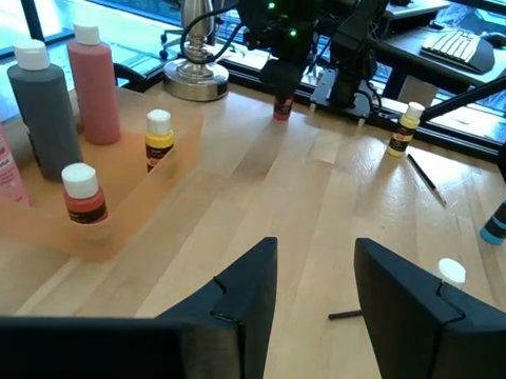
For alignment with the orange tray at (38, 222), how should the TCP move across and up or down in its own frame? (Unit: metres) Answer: left by 0.245 metres / down by 0.081 metres
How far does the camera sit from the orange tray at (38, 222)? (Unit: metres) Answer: 0.322 metres
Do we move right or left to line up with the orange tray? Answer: left
